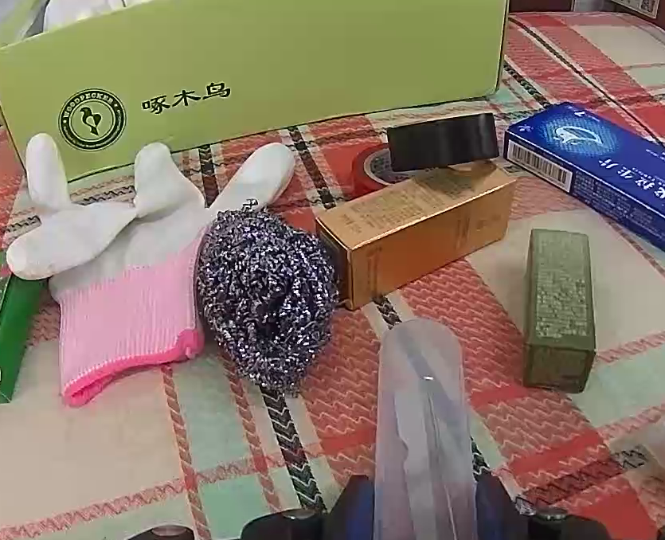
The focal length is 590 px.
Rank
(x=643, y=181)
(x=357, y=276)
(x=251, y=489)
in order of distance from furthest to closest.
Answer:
1. (x=643, y=181)
2. (x=357, y=276)
3. (x=251, y=489)

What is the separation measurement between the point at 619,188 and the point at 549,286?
0.089 metres

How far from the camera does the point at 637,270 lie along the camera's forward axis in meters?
0.231

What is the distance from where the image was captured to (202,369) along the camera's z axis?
205mm

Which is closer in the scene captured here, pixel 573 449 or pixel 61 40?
pixel 573 449

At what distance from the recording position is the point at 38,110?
0.898ft

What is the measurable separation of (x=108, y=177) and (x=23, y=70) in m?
0.078

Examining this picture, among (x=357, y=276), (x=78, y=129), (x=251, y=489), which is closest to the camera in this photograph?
(x=251, y=489)

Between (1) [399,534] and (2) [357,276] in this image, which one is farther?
(2) [357,276]

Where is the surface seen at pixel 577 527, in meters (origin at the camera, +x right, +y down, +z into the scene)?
(0.041, 0.043, 0.087)

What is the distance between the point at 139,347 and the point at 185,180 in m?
0.083

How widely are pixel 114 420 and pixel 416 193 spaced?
0.453ft

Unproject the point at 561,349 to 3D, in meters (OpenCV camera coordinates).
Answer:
(0.072, 0.024, 0.176)

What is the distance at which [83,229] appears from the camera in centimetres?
24.1

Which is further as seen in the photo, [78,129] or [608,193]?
[78,129]

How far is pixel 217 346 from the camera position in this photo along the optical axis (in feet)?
0.697

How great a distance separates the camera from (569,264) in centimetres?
20.2

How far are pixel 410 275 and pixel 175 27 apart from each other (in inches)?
6.66

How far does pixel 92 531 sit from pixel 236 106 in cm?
22.4

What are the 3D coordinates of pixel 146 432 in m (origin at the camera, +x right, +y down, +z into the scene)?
(-0.063, 0.052, 0.187)

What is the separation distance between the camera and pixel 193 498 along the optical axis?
0.547 ft

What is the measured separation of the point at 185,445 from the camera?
18.1 cm

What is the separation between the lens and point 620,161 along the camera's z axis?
265 millimetres
